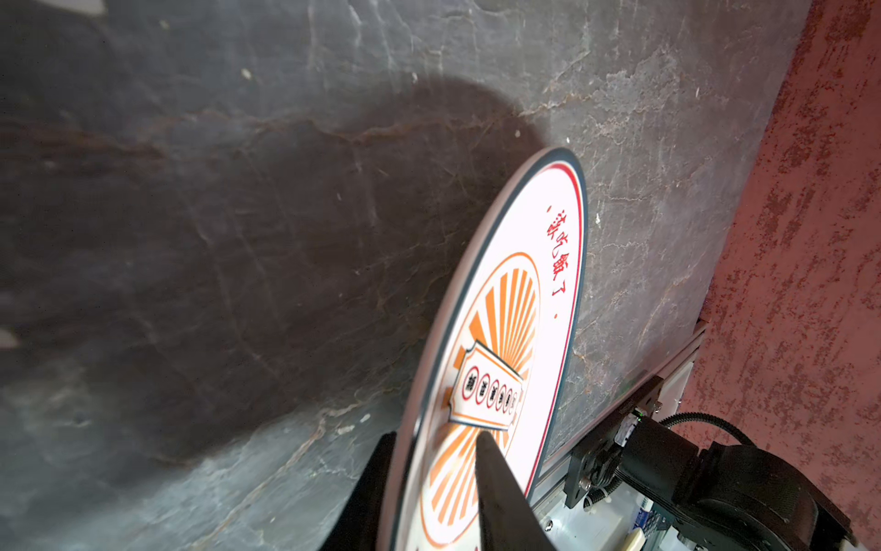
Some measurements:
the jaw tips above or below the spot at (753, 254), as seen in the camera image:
below
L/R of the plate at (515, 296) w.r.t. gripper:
right
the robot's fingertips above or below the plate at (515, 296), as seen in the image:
below
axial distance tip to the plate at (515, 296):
6.1 cm
